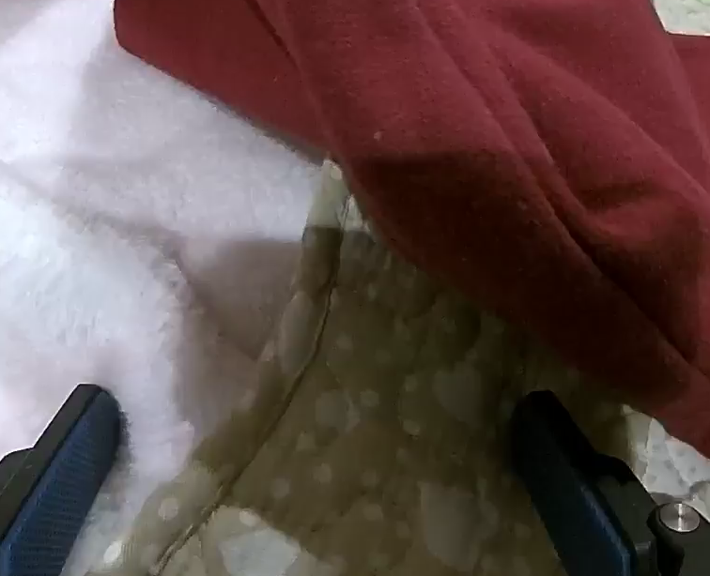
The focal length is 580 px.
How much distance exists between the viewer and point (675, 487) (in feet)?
0.344

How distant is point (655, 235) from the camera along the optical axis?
80 millimetres

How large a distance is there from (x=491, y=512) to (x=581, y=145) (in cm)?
6.4

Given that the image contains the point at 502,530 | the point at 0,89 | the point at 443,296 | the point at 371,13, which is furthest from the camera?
the point at 0,89

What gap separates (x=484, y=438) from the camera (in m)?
0.103

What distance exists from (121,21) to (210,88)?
0.048 meters

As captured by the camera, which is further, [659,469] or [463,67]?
[659,469]

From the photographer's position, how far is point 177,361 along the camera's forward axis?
0.318 ft

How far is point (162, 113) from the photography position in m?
0.140

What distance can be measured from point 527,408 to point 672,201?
44 millimetres

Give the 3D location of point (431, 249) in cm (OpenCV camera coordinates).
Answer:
(1.0, -0.5, 7.7)

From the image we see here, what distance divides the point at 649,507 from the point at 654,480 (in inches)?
1.31

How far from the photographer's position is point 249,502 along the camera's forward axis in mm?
87

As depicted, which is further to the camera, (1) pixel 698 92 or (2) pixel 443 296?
(1) pixel 698 92

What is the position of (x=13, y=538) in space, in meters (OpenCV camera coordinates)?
(-0.046, 0.036, 0.064)

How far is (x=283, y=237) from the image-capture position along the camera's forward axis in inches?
4.57

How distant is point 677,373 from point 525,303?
3.6 cm

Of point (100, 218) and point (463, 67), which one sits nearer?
point (463, 67)

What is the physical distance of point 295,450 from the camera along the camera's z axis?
0.306 feet

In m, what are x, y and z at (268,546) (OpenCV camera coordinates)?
(-0.013, 0.041, 0.084)

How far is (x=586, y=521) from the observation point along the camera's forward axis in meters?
0.080

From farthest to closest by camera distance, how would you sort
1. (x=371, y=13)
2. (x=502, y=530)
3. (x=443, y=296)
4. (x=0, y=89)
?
1. (x=0, y=89)
2. (x=443, y=296)
3. (x=502, y=530)
4. (x=371, y=13)

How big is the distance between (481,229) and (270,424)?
4.8 cm
